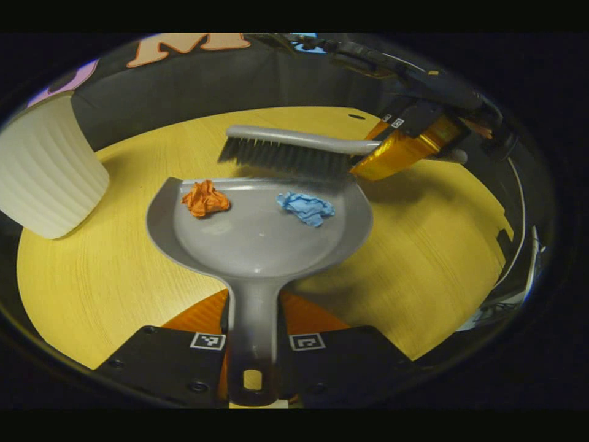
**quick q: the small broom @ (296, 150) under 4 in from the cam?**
No.

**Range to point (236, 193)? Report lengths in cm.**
Roughly 21.6 cm.

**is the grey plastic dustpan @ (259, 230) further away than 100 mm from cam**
Yes.

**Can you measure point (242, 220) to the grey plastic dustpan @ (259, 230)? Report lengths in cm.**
It comes to 2.2 cm.

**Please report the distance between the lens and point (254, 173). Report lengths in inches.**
The camera is 10.2 in from point (254, 173).

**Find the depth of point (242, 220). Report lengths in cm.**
Approximately 19.1 cm.

